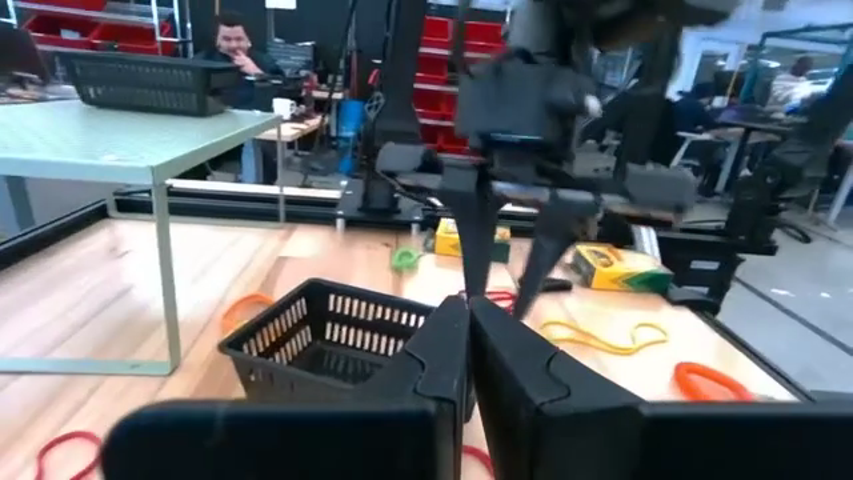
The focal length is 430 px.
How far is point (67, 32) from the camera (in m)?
3.84
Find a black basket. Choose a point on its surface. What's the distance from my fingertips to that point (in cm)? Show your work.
Where the fingertips would meet: pixel (470, 319), depth ≈ 11.0 cm
Black basket: pixel (149, 84), depth ≈ 44.0 cm
Ahead = object depth - fingertip depth = 44.0 - 11.0 = 33.0 cm
Right of the fingertips ≈ -29.8 cm
Down from the fingertips ≈ -18.3 cm
Total distance = √(ahead² + right² + down²) = √(33.0² + (-29.8)² + (-18.3)²) = 48.1 cm
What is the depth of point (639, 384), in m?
0.35
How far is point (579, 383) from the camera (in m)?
0.06
